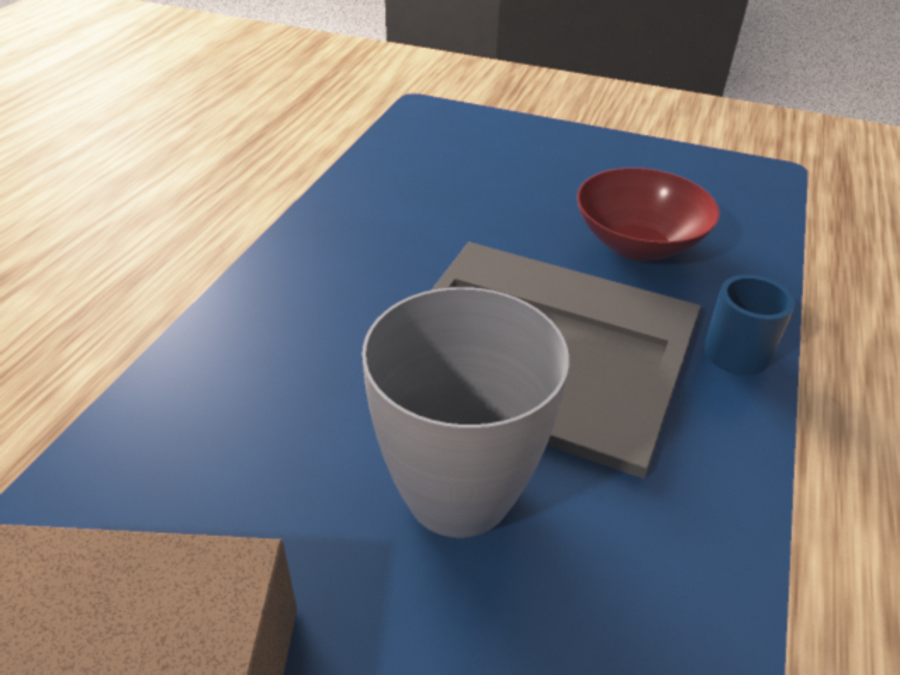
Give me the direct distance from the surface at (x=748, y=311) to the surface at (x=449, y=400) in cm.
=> 19.6 cm
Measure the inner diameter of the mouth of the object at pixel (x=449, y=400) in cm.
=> 8.0 cm
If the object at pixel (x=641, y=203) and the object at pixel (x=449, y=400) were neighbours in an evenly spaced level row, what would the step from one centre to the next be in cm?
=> 24.8 cm
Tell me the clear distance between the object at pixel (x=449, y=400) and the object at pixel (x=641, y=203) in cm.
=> 16.5 cm
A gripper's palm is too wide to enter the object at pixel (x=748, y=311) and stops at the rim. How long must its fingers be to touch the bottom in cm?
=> 4.1 cm
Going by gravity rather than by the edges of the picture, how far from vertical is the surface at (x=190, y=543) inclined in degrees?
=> 89 deg
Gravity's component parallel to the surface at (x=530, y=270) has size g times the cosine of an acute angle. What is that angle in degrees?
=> 90 deg
